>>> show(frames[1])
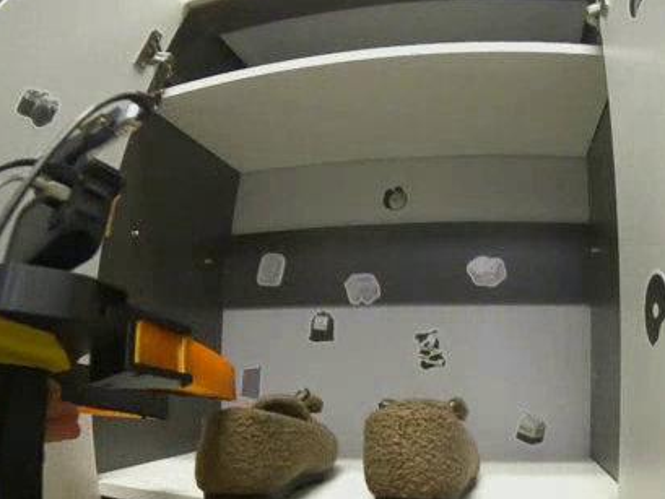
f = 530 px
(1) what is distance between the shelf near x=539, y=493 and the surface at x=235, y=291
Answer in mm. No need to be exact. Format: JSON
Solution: {"estimate_mm": 516}
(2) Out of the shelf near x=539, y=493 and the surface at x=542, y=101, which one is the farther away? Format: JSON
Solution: {"estimate": "surface at x=542, y=101"}
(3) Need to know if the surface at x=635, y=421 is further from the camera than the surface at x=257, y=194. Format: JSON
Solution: {"estimate": false}
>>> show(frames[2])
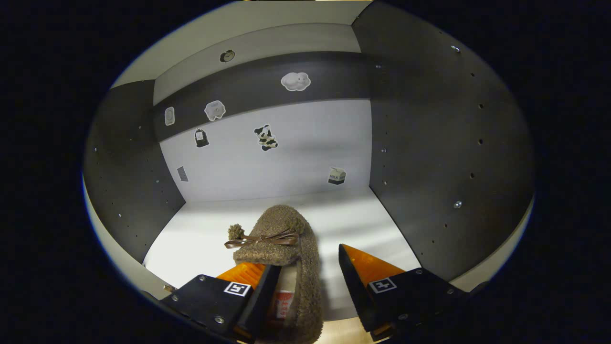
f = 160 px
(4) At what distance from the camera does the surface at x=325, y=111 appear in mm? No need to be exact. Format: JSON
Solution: {"estimate_mm": 246}
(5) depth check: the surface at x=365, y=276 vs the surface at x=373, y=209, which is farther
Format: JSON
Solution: {"estimate": "surface at x=373, y=209"}
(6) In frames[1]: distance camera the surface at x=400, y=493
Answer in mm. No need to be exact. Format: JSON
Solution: {"estimate_mm": 315}
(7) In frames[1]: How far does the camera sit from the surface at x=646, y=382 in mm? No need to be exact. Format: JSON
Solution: {"estimate_mm": 250}
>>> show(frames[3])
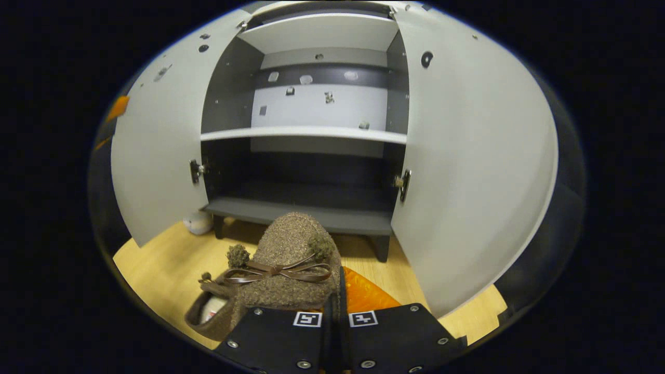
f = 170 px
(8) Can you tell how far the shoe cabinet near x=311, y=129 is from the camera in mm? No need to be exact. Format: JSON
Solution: {"estimate_mm": 281}
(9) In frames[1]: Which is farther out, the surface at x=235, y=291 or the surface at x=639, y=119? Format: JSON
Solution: {"estimate": "surface at x=235, y=291"}
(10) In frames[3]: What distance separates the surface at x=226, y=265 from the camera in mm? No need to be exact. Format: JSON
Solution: {"estimate_mm": 307}
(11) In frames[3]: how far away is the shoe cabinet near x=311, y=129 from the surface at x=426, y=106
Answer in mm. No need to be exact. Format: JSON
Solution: {"estimate_mm": 202}
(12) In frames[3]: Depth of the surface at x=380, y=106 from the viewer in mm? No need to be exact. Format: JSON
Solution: {"estimate_mm": 507}
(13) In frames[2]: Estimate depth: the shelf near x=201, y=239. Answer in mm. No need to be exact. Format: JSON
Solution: {"estimate_mm": 219}
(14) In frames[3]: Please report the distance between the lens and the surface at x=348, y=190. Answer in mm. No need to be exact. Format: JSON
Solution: {"estimate_mm": 541}
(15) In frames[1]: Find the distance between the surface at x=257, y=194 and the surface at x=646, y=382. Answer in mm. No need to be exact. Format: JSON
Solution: {"estimate_mm": 625}
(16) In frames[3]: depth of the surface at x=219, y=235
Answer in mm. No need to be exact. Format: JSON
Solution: {"estimate_mm": 398}
